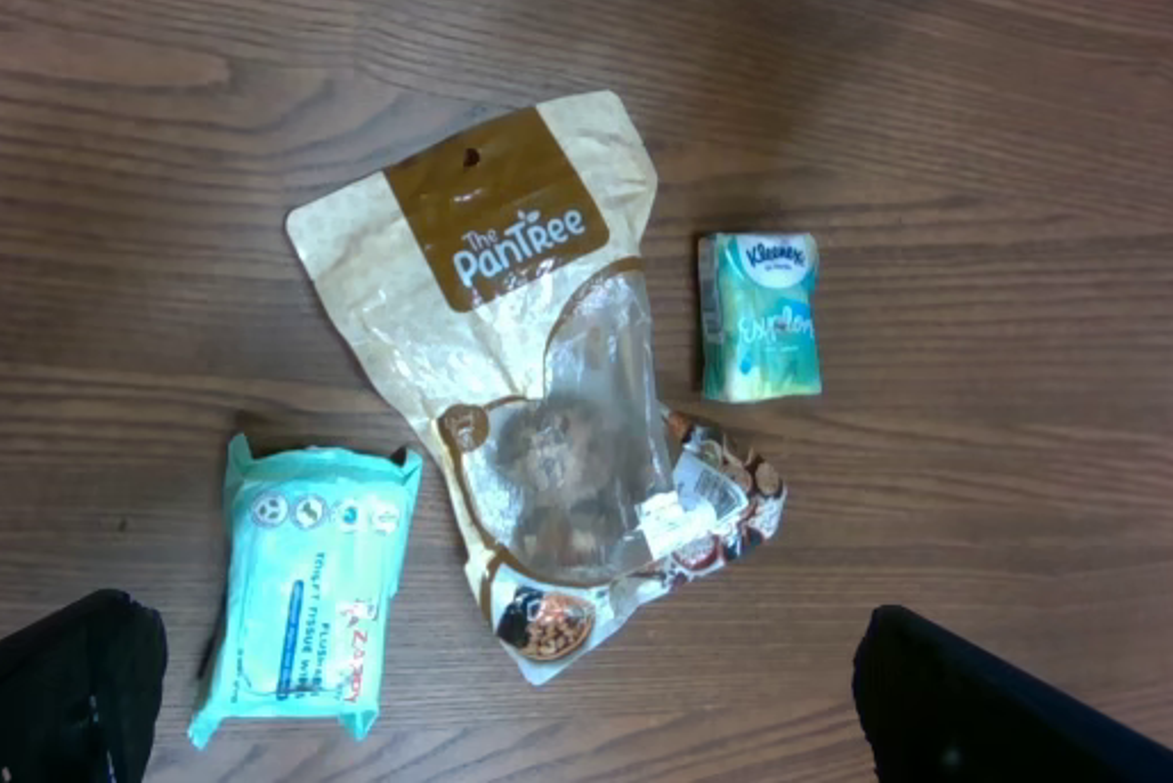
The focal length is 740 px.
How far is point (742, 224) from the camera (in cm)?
35.2
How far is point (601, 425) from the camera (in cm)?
30.9
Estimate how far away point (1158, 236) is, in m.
0.431
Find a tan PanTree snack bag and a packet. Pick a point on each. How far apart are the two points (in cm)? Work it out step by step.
Tan PanTree snack bag: pixel (466, 254), depth ~ 28.5 cm
Packet: pixel (320, 501), depth ~ 29.3 cm
Offset in the image plane ~ 11.2 cm
Depth offset = 29.3 - 28.5 = 0.8 cm
Straight-line distance = sqrt(offset in the image plane**2 + depth offset**2) = sqrt(11.2**2 + 0.8**2) = 11.2 cm
